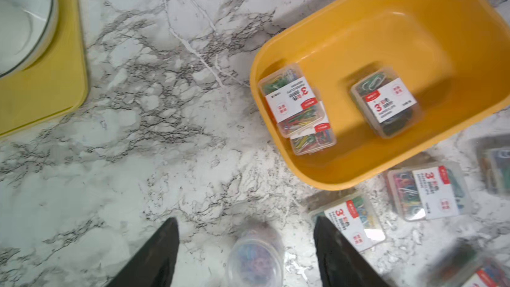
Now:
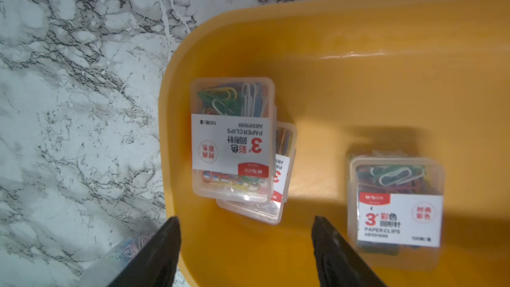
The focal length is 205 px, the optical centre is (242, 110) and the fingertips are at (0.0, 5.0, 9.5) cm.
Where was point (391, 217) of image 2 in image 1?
[386, 100]
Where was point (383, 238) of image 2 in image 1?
[390, 113]
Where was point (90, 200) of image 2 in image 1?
[197, 233]
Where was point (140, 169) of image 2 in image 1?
[230, 180]
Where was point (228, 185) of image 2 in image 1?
[299, 126]
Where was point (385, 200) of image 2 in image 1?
[377, 93]
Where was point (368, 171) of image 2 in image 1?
[361, 88]
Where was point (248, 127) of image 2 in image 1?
[296, 85]
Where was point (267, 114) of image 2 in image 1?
[301, 76]
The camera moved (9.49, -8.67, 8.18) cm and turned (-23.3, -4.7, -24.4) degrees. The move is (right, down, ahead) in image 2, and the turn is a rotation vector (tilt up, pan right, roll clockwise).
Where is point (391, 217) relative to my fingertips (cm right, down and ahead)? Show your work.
In image 1: (386, 100)
Lens distortion: small
Without the rotation = (386, 100) rotated by (23.3, 4.7, 24.4) degrees = (428, 84)
Parallax in y = 84 - 217 = -133 px
Pixels from centre = 84 - 110 = -26 px
Depth = (focal length * move down - pixels from centre * move ahead) / parallax = (205 * (-8.67) - (-26) * 8.18) / (-133) = (-1777.35 - (-212.68)) / (-133) = -1564.67 / (-133) = 11.8 cm
Right of the camera ≈ 8.6 cm
Down from the camera ≈ 5.7 cm
From the fingertips = (right, down, depth) - fingertips = (8.6, 5.7, 11.8) - (0.0, 5.0, 9.5) = (8.6, 0.7, 2.3) cm
Between the fingers? no
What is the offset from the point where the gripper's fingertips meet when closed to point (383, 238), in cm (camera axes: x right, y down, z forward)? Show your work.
In image 1: (390, 113)
Lens distortion: small
Without the rotation = (390, 113) rotated by (23.3, 4.7, 24.4) degrees = (421, 98)
Parallax in y = 98 - 238 = -140 px
Pixels from centre = 98 - 110 = -12 px
Depth = (focal length * move down - pixels from centre * move ahead) / parallax = (205 * (-8.67) - (-12) * 8.18) / (-140) = (-1777.35 - (-98.16)) / (-140) = -1679.19 / (-140) = 12.0 cm
Right of the camera ≈ 8.2 cm
Down from the camera ≈ 7.0 cm
From the fingertips = (right, down, depth) - fingertips = (8.2, 7.0, 12.0) - (0.0, 5.0, 9.5) = (8.2, 2.0, 2.5) cm
Between the fingers? no
